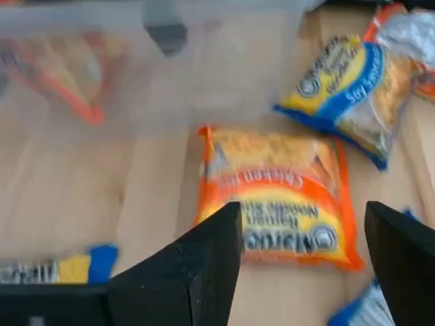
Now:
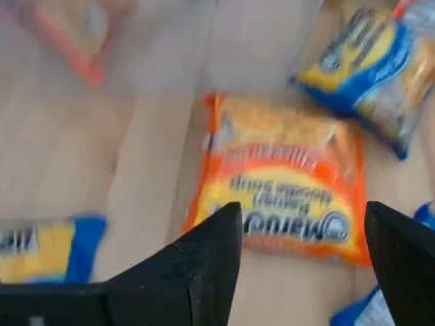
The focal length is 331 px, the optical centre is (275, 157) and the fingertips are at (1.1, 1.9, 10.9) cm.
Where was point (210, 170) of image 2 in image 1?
[207, 194]
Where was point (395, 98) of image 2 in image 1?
[371, 115]
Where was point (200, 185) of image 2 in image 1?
[199, 209]
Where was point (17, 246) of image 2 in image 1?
[41, 276]
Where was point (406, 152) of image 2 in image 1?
[386, 164]
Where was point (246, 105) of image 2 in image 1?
[235, 133]
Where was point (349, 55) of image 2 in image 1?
[325, 79]
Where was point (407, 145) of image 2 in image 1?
[386, 157]
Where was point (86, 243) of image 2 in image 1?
[101, 269]
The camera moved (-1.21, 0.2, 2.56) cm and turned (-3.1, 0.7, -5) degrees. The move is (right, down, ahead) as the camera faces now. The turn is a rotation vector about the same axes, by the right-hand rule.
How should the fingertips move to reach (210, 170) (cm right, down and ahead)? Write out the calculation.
In image 1: (207, 194)
Lens distortion: small
With the camera's turn undone = (207, 194) rotated by (3.1, -0.7, 5) degrees = (201, 170)
Shift in x = 201 - 210 = -9 px, too small to triangulate
Depth by eye ≈ 22.2 cm
Right of the camera = (x - centre x) × depth / focal length = (210 - 275) × 22.2 / 331 = -4.4 cm
Down from the camera = (y - centre y) × depth / focal length = (170 - 157) × 22.2 / 331 = 0.9 cm
From the fingertips = (right, down, depth) - fingertips = (-4.4, 0.9, 22.2) - (1.1, 1.9, 10.9) = (-5.5, -1.0, 11.3) cm
Is that point where the fingertips would close? no
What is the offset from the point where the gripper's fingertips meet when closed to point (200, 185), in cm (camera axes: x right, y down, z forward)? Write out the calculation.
In image 1: (199, 209)
Lens distortion: small
With the camera's turn undone = (199, 209) rotated by (3.1, -0.7, 5) degrees = (192, 184)
Shift in x = 192 - 200 = -8 px, too small to triangulate
Depth by eye ≈ 22.1 cm
Right of the camera = (x - centre x) × depth / focal length = (200 - 275) × 22.1 / 331 = -5.0 cm
Down from the camera = (y - centre y) × depth / focal length = (185 - 157) × 22.1 / 331 = 1.9 cm
From the fingertips = (right, down, depth) - fingertips = (-5.0, 1.9, 22.1) - (1.1, 1.9, 10.9) = (-6.1, 0.0, 11.2) cm
Is that point where the fingertips would close? no
